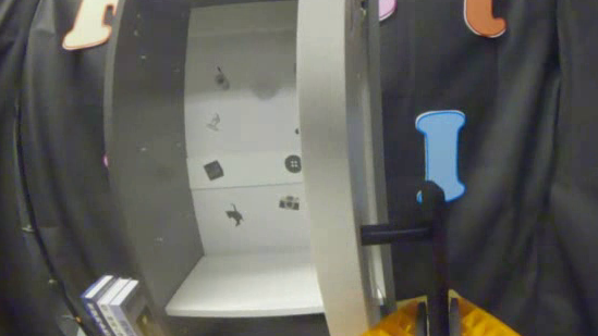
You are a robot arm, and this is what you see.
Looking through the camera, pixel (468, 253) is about 1035 mm away.
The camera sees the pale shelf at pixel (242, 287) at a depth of 594 mm.
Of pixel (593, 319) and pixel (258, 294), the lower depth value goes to pixel (258, 294).
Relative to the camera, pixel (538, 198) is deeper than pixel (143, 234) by 486 mm.
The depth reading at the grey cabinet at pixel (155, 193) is 588 mm.
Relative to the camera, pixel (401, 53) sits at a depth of 956 mm.
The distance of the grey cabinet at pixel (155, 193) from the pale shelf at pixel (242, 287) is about 233 mm.
